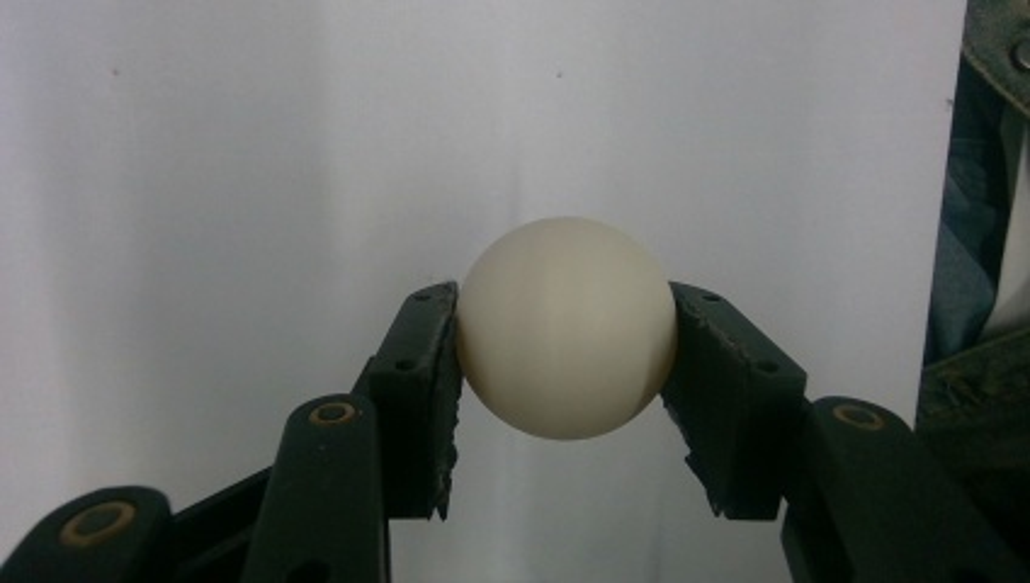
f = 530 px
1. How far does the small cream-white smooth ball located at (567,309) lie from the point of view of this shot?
7.4 centimeters.
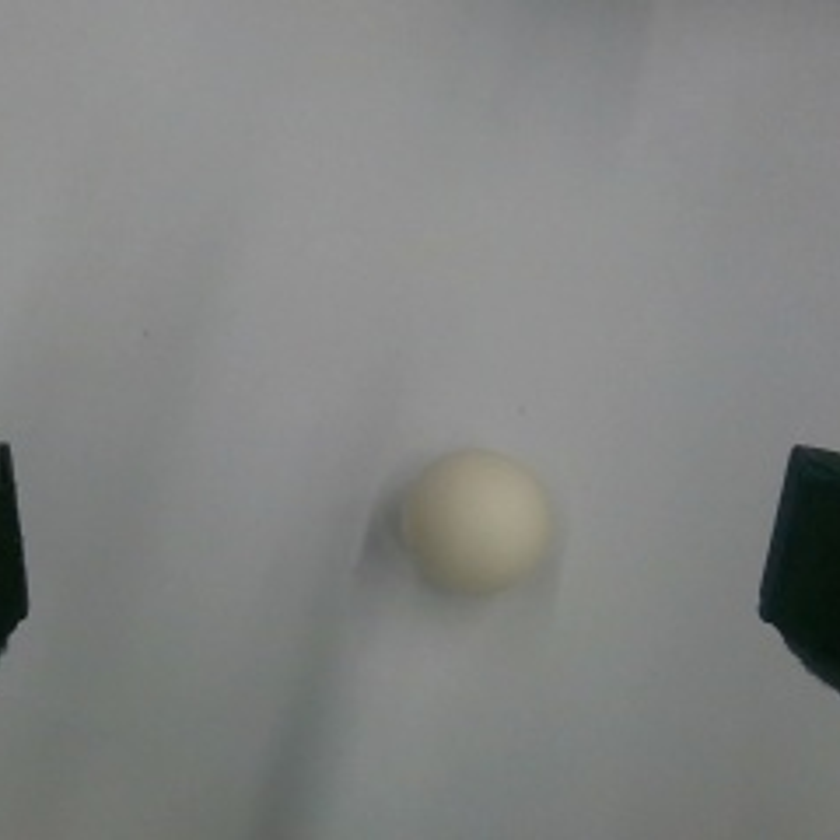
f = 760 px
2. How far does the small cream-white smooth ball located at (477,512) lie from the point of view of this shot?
19.9 centimeters.
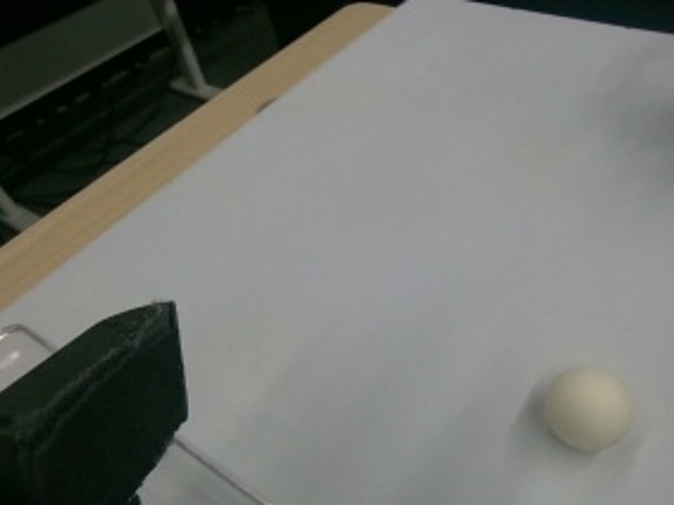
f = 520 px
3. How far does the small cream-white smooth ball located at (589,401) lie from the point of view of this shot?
24.0 centimeters.
